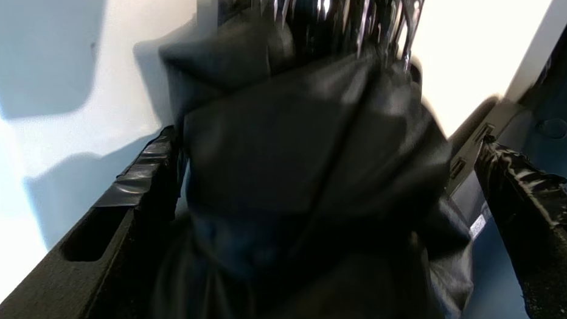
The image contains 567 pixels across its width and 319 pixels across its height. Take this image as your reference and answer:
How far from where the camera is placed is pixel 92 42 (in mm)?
102

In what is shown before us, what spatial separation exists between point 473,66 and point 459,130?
48 mm

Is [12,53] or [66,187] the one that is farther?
[66,187]

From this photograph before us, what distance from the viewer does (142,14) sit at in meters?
0.10

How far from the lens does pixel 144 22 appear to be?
0.11 meters

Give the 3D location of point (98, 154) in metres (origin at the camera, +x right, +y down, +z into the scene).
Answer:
(-0.057, -0.001, 0.122)

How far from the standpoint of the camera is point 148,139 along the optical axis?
0.419 feet

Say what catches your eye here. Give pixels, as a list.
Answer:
- black folding umbrella [296, 204]

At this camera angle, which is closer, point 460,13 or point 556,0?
point 460,13

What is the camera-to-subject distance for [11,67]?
0.320 ft

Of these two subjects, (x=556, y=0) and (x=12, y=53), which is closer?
(x=12, y=53)

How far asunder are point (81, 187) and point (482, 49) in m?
0.21

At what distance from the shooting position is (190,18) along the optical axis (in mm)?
108

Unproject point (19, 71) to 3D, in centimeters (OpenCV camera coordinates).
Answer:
(-6.5, -2.2, 9.9)

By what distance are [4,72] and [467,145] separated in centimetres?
23.5

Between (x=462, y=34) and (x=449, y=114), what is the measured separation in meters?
0.05

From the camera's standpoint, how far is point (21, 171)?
0.12 m

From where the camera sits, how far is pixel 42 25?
0.10 metres
